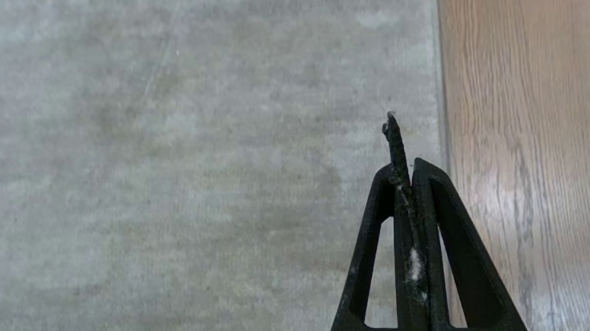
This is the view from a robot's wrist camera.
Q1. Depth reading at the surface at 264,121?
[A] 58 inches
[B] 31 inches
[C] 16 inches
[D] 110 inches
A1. [B]

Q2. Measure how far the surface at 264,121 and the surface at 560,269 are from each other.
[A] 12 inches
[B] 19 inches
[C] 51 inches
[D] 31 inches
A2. [B]

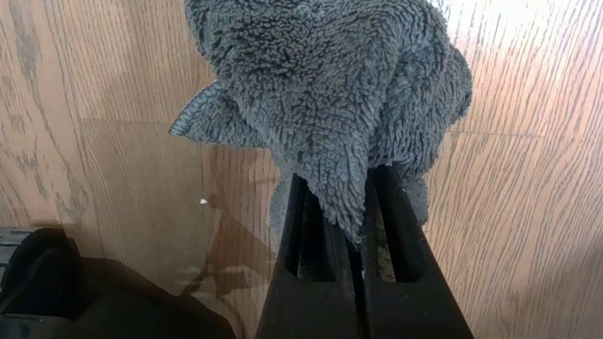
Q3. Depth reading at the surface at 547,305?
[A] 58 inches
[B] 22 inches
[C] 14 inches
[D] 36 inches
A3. [B]

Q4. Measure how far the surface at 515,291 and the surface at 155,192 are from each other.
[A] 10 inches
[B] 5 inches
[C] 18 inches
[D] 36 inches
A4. [C]

